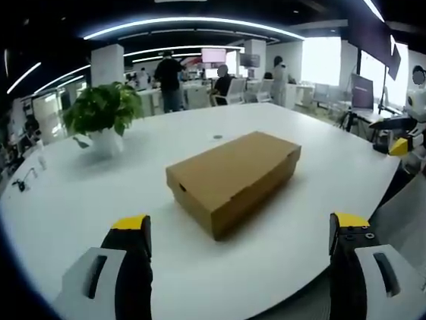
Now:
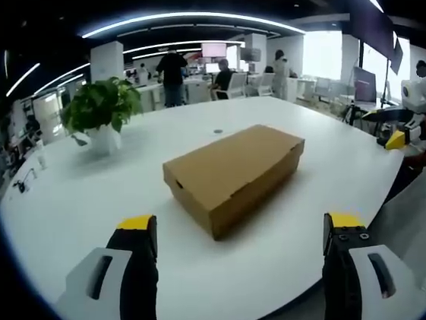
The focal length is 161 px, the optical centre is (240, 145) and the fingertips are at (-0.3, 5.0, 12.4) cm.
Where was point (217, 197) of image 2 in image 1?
[218, 200]
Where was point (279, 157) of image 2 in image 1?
[276, 163]
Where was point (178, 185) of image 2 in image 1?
[181, 188]
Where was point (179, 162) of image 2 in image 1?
[181, 166]
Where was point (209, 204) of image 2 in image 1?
[210, 206]
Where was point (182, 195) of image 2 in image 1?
[184, 198]
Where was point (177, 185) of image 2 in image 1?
[180, 188]
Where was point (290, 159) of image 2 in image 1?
[287, 164]
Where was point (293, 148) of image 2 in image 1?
[290, 154]
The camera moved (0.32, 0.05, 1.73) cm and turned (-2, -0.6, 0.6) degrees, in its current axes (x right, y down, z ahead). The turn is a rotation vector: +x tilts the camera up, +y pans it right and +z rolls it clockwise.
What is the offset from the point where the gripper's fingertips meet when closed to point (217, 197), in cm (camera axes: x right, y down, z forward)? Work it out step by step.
Match in image 1: (218, 200)
Lens distortion: small
Corrected for the turn = (218, 200) rotated by (2, 0.6, -0.6) degrees = (220, 194)
Parallax in x = 220 − 217 = 3 px, too small to triangulate
Depth by eye ≈ 21.8 cm
Right of the camera ≈ -3.3 cm
Down from the camera ≈ 7.4 cm
From the fingertips = (right, down, depth) − fingertips = (-3.3, 7.4, 21.8) − (-0.3, 5.0, 12.4) = (-3.0, 2.4, 9.4) cm
Would the fingertips close on that exact spot? no
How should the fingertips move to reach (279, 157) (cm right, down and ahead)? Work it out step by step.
Match in image 1: (276, 163)
Lens distortion: small
Corrected for the turn = (276, 163) rotated by (2, 0.6, -0.6) degrees = (278, 157)
Parallax in x = 278 − 279 = -1 px, too small to triangulate
Depth by eye ≈ 31.2 cm
Right of the camera ≈ 7.7 cm
Down from the camera ≈ 2.4 cm
From the fingertips = (right, down, depth) − fingertips = (7.7, 2.4, 31.2) − (-0.3, 5.0, 12.4) = (8.0, -2.6, 18.8) cm
Would the fingertips close on that exact spot? no
